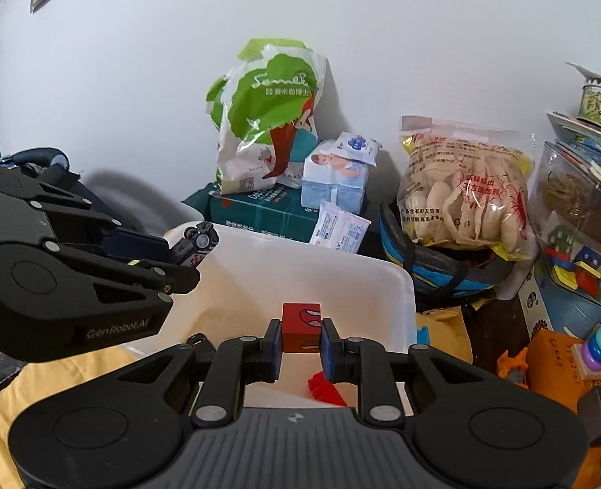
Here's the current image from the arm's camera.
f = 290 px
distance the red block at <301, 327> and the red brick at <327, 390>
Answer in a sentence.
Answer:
My estimate is 20.5 centimeters.
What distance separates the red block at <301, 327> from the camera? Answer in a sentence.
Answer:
It's about 12.9 centimeters away.
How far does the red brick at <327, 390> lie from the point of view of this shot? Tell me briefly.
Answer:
29.3 centimeters, roughly.
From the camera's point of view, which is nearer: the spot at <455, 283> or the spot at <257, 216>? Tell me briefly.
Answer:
The spot at <455, 283>, I think.
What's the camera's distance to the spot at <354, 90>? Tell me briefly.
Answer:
50.9 centimeters, roughly.
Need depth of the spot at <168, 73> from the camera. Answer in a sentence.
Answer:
That's 59.6 centimeters.
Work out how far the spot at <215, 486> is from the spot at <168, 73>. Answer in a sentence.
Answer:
The distance is about 79.3 centimeters.
